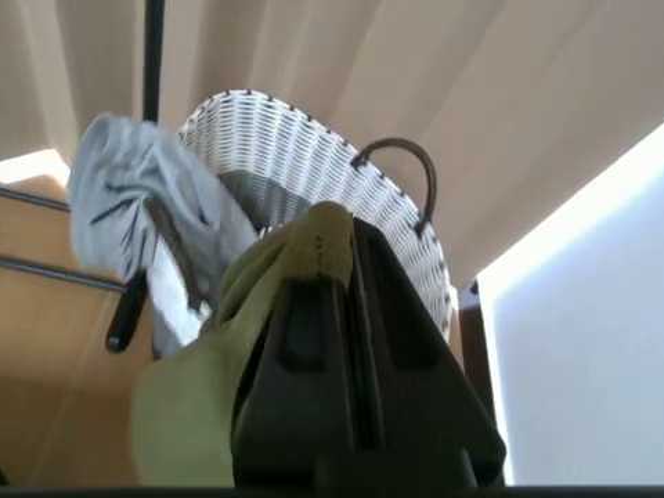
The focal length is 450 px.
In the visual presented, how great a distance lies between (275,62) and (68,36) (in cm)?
35.1

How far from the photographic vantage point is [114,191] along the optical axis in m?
0.434

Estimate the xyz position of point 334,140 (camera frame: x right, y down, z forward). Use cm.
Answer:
(0.3, -15.9, 66.8)

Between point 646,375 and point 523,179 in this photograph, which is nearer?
point 646,375

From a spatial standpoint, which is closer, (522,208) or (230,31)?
(230,31)

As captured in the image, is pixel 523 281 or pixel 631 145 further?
pixel 523 281

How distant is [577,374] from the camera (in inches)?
31.37

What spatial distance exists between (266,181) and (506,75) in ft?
1.373

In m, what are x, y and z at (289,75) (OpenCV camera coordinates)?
(-0.073, -0.297, 0.773)

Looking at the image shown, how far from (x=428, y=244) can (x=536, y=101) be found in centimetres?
35.4

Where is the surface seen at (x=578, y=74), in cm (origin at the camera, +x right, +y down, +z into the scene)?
(37.5, -26.6, 70.8)

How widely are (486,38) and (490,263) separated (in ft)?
1.795

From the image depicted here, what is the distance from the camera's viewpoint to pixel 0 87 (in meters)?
0.778

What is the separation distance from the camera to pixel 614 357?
741mm

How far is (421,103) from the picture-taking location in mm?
802

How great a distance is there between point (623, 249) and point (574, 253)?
0.096 meters

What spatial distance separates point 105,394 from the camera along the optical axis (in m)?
0.751

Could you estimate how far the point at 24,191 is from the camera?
0.867m

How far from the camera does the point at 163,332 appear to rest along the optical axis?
0.580 meters

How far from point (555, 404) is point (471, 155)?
473 mm

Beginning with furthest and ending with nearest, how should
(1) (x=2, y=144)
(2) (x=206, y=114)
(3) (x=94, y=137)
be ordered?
(1) (x=2, y=144) > (2) (x=206, y=114) > (3) (x=94, y=137)

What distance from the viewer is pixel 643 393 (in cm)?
68.8

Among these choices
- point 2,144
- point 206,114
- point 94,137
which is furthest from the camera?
point 2,144
